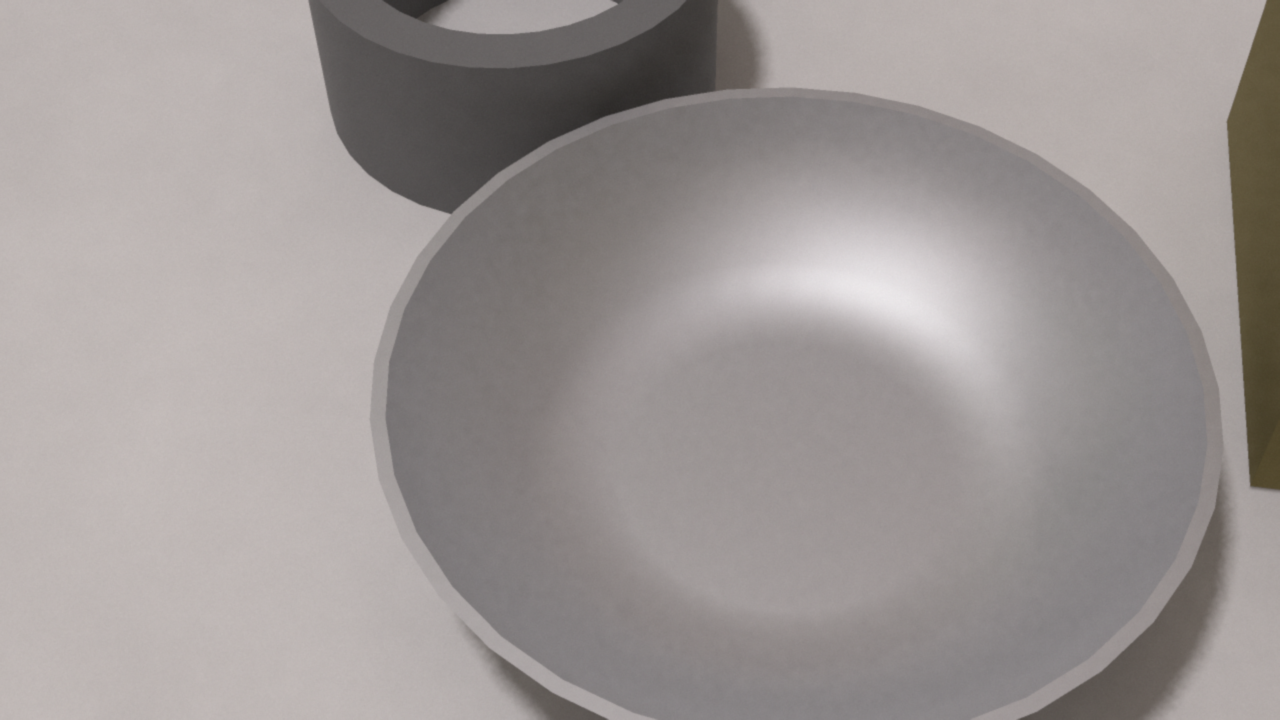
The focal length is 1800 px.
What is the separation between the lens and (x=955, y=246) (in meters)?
0.40

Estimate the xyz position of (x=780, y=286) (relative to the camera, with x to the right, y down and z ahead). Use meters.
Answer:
(0.032, -0.017, 0.404)

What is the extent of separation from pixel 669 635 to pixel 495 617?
0.132 ft

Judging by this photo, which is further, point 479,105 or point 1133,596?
point 479,105

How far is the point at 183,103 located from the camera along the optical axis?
1.487ft

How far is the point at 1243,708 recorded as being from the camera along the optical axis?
0.34 metres

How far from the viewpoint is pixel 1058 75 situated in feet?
1.50

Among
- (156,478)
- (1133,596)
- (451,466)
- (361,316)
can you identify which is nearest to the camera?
(1133,596)

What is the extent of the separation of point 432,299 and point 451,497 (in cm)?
4.4

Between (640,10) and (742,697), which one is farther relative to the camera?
(640,10)

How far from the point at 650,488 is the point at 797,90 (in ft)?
0.32

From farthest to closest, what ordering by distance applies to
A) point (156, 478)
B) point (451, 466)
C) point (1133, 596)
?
1. point (156, 478)
2. point (451, 466)
3. point (1133, 596)

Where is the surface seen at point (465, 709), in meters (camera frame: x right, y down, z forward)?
(-0.034, 0.067, 0.345)

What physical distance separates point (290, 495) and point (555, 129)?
10.1 centimetres

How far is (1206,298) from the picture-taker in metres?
0.41

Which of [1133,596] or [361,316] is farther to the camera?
[361,316]

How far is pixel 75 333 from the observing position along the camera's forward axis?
0.41 m

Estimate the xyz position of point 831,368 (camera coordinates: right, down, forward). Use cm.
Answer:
(4.2, 0.2, 39.2)

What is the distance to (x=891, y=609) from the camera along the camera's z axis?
35.3 centimetres

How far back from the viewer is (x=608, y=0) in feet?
1.56

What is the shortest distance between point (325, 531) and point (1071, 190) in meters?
0.17

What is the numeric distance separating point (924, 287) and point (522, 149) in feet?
0.31

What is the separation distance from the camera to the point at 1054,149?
0.44 metres
